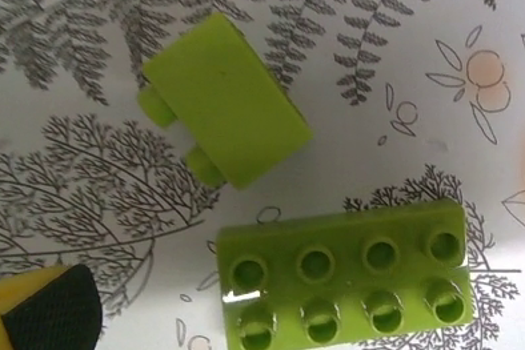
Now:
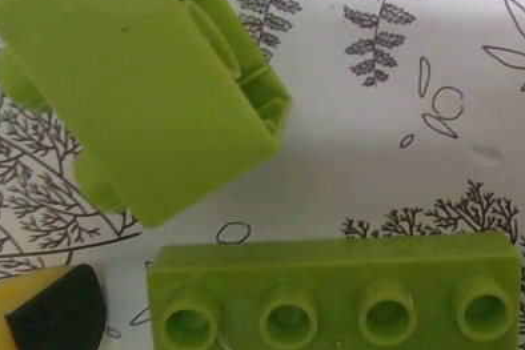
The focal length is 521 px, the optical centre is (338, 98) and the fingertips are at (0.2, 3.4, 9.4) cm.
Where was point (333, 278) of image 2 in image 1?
[342, 234]
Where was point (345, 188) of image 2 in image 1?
[343, 176]
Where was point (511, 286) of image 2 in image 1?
[459, 229]
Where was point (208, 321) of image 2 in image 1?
[262, 269]
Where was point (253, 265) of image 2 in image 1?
[288, 230]
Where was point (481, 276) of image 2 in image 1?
[440, 223]
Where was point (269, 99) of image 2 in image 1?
[299, 114]
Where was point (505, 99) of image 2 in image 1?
[444, 107]
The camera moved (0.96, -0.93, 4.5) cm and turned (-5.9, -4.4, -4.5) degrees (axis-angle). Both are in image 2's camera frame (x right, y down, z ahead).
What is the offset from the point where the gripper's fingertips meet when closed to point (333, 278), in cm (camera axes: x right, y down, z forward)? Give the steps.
Same point in image 1: (342, 234)
Lens distortion: small
With the camera's turn undone = (342, 234) rotated by (5.9, 4.4, 4.5) degrees = (373, 180)
Disparity in y = 180 - 278 = -98 px
Pixels from centre = 180 - 98 = 82 px
Depth = (focal length * move down - pixels from centre * move ahead) / disparity = (521 * (-0.93) - 82 * 4.5) / (-98) = (-484.53 - 369) / (-98) = -853.53 / (-98) = 8.7 cm
Right of the camera = (x - centre x) * depth / focal length = (333 - 338) * 8.7 / 521 = -0.1 cm
Down from the camera = (y - centre y) * depth / focal length = (278 - 98) * 8.7 / 521 = 3.0 cm
From the fingertips = (right, down, depth) - fingertips = (-0.1, 3.0, 8.7) - (0.2, 3.4, 9.4) = (-0.3, -0.4, -0.7) cm
If I closed now, would that point be between the fingertips? yes
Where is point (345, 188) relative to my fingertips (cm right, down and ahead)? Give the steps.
Same point in image 1: (343, 176)
Lens distortion: small
With the camera's turn undone = (343, 176) rotated by (5.9, 4.4, 4.5) degrees = (379, 124)
Disparity in y = 124 - 188 = -64 px
Pixels from centre = 124 - 98 = 26 px
Depth = (focal length * move down - pixels from centre * move ahead) / disparity = (521 * (-0.93) - 26 * 4.5) / (-64) = (-484.53 - 117) / (-64) = -601.53 / (-64) = 9.4 cm
Right of the camera = (x - centre x) * depth / focal length = (345 - 338) * 9.4 / 521 = 0.1 cm
Down from the camera = (y - centre y) * depth / focal length = (188 - 98) * 9.4 / 521 = 1.6 cm
From the fingertips = (right, down, depth) - fingertips = (0.1, 1.6, 9.4) - (0.2, 3.4, 9.4) = (-0.1, -1.8, 0.0) cm
If I closed now, would that point be between the fingertips? maybe
